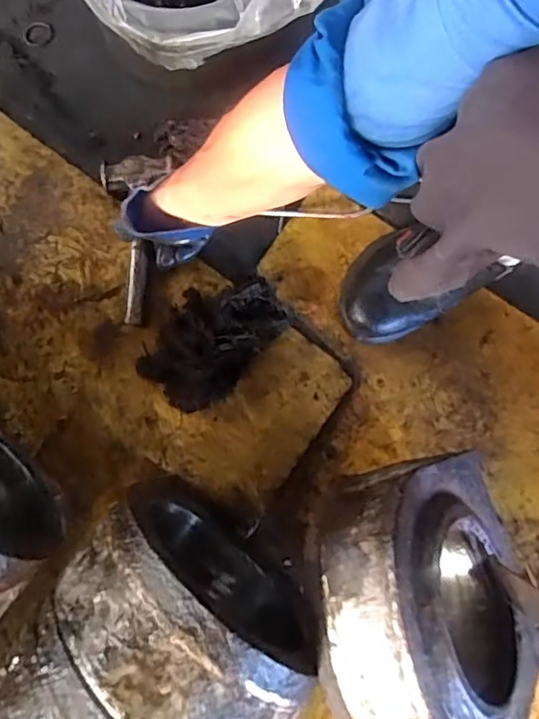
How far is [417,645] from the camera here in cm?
48.4

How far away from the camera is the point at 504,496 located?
0.71m

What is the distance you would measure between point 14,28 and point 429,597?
848 mm

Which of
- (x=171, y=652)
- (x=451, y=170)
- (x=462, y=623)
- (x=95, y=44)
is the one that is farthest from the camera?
(x=95, y=44)

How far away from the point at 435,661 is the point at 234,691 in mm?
148

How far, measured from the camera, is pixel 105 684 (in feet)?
1.57

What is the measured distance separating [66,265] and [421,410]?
1.533 ft

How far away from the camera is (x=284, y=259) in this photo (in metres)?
0.71

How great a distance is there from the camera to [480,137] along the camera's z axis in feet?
0.88

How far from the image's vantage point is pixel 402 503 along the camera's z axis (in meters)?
0.52

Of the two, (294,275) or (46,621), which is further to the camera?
(294,275)

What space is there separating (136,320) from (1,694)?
1.160 ft

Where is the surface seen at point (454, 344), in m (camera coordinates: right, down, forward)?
(0.222, -0.028, 0.713)

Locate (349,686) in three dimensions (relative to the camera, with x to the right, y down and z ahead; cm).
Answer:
(6.1, 23.7, 51.5)

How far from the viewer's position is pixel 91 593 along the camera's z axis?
0.51m

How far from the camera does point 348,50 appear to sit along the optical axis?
1.013ft

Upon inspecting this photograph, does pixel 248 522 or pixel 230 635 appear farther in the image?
pixel 248 522

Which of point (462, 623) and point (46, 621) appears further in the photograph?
point (462, 623)

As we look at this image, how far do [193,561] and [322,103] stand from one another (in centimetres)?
47.9

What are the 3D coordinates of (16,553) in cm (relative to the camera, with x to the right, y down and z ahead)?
(-21.7, 15.5, 54.2)

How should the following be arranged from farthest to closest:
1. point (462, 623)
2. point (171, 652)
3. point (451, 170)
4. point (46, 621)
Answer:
1. point (462, 623)
2. point (46, 621)
3. point (171, 652)
4. point (451, 170)

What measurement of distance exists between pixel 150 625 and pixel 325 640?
0.14 metres

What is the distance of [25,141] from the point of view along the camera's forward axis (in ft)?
2.37
